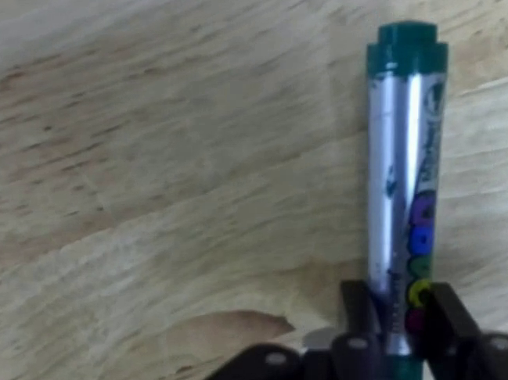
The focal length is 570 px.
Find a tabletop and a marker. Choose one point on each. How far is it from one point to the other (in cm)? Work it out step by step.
Tabletop: pixel (27, 242), depth: about 17.2 cm
Marker: pixel (405, 163), depth: about 14.5 cm
Gap across the image: about 11.0 cm
Depth gap = 17.2 - 14.5 = 2.7 cm
Total distance = sqrt(gap across the image^2 + depth gap^2) = sqrt(11.0^2 + 2.7^2) = 11.3 cm
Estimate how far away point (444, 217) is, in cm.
17.3
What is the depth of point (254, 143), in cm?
16.7
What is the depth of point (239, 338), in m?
0.181
